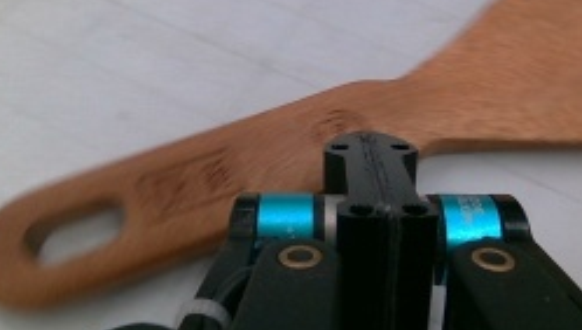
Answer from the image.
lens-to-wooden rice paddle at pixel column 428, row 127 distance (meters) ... 0.10
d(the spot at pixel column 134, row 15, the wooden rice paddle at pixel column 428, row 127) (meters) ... 0.09
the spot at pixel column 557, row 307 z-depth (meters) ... 0.06
